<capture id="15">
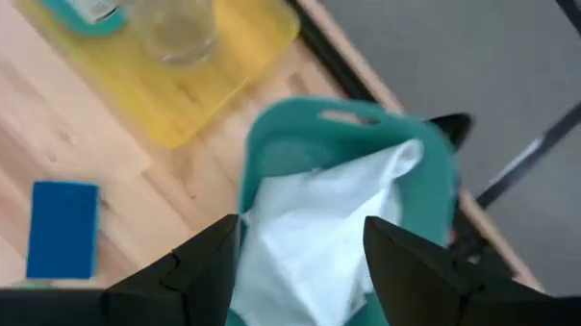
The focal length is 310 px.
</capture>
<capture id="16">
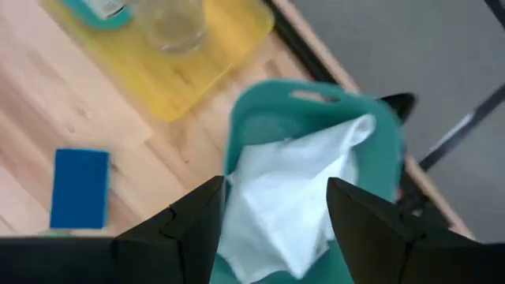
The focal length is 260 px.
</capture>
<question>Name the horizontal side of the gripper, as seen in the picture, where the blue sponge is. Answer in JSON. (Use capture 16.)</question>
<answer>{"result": "left"}</answer>
